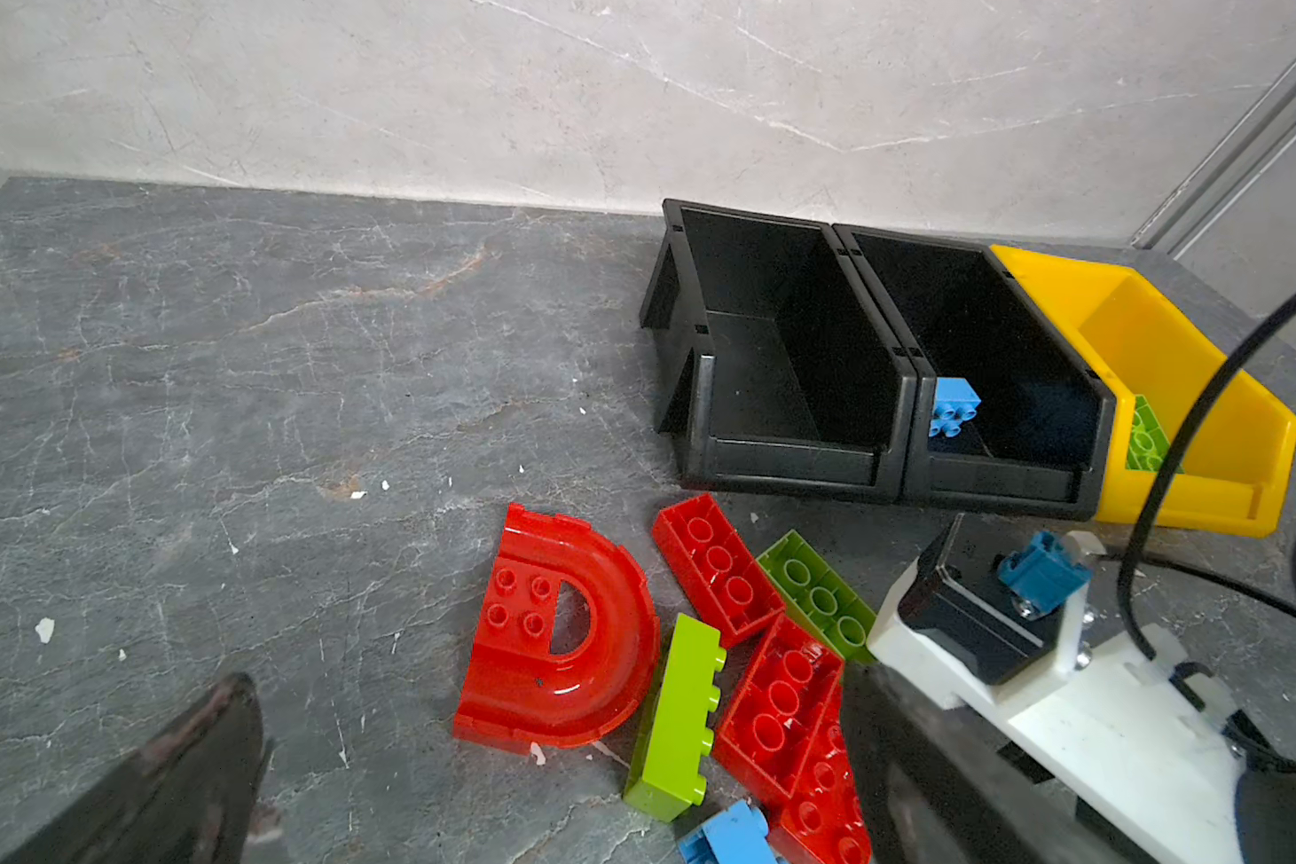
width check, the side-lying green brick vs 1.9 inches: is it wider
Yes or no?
No.
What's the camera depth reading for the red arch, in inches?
Approximately 10.6 inches.
